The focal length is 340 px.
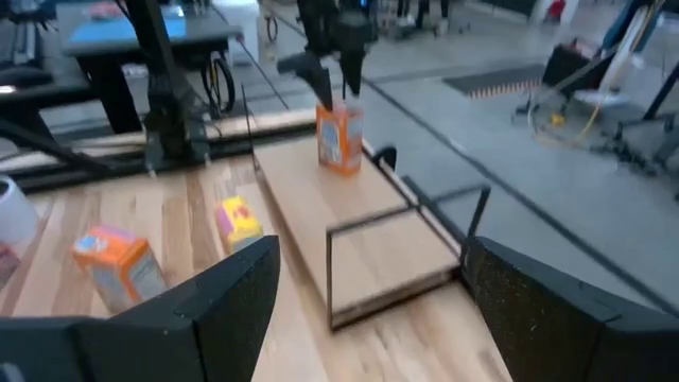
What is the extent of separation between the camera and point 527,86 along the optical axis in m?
3.37

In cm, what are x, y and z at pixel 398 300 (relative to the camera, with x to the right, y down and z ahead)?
(7.5, 14.5, 47.3)

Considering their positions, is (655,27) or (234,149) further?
(655,27)

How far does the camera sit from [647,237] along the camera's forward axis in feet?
5.84

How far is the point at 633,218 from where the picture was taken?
189.6 cm

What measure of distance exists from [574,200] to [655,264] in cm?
50.0

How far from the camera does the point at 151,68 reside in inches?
23.19

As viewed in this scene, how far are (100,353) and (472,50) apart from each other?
4830 millimetres

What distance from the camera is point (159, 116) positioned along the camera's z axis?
0.64 metres

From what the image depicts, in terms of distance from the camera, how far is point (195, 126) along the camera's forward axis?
0.78 metres

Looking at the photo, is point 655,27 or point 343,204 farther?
point 655,27

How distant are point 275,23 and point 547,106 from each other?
3.44 metres

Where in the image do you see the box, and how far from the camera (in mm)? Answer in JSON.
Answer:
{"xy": [340, 138], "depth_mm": 580}

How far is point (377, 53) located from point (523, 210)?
111.51 inches

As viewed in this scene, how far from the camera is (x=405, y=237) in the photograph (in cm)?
50.9

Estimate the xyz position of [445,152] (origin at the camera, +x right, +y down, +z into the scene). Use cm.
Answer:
(70.0, -29.5, 238.3)

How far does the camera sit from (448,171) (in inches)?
87.05

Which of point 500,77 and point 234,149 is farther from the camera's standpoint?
point 500,77
